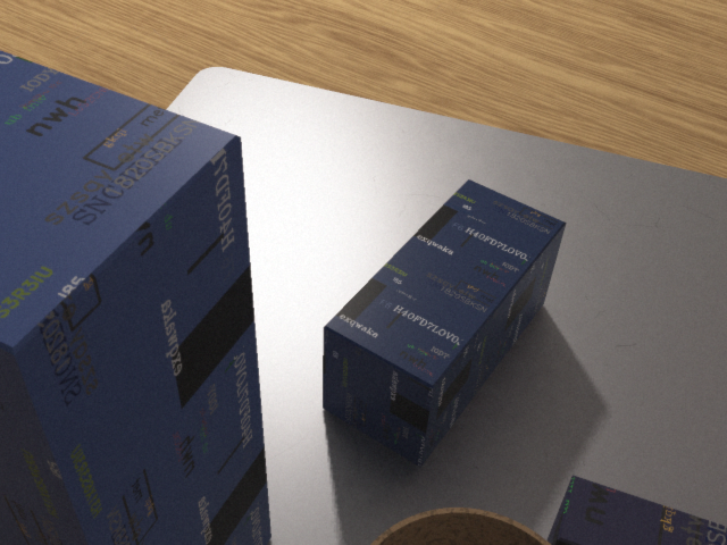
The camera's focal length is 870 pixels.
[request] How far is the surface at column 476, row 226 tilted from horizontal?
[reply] About 0°
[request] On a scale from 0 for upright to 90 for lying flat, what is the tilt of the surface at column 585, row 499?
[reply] About 90°
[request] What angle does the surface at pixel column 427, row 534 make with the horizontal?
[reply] About 86°
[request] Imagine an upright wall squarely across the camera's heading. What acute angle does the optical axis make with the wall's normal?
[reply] About 46°
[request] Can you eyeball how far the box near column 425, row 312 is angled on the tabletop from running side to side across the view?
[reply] About 55°
